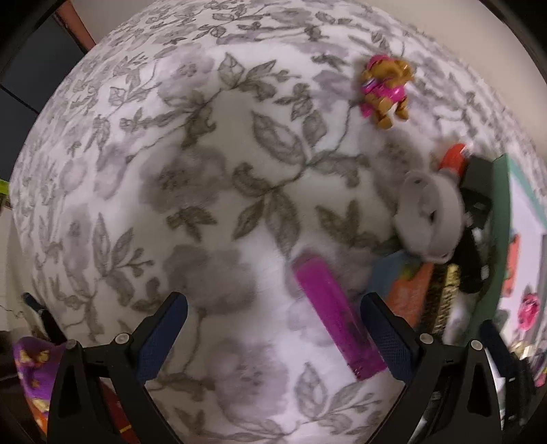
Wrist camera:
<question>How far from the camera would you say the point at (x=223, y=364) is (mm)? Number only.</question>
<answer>122</answer>
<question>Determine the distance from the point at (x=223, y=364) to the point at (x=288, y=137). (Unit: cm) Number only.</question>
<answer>16.6</answer>
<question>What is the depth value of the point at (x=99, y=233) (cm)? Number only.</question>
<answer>13.7</answer>
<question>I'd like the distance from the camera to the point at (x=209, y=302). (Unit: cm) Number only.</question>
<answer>12.8</answer>
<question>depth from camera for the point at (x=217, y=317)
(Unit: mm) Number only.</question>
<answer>127</answer>
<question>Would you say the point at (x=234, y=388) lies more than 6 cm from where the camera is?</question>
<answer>yes</answer>
